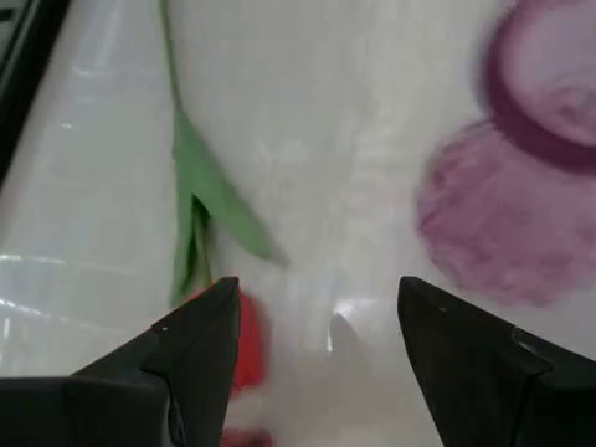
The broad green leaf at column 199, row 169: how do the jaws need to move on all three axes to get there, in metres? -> 0.054 metres left; 0.012 metres up; 0.111 metres forward
